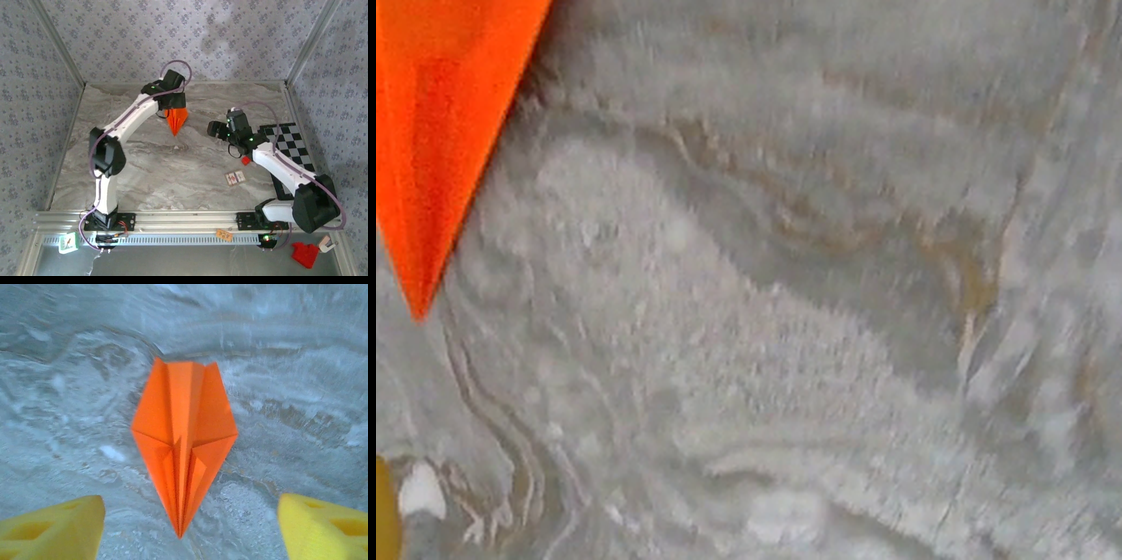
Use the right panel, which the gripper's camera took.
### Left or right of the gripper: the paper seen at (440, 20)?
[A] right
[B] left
[B]

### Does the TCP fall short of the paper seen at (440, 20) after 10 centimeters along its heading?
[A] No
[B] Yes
[B]

